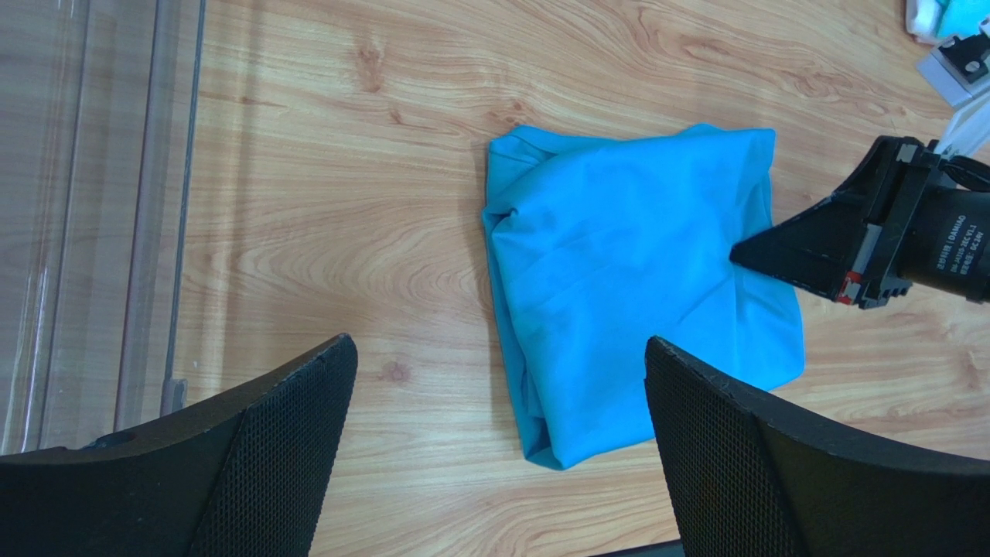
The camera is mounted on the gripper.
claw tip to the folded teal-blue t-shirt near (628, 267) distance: 18.7 centimetres.
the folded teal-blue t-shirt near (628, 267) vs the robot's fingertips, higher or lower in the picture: Higher.
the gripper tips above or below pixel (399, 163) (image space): Below.
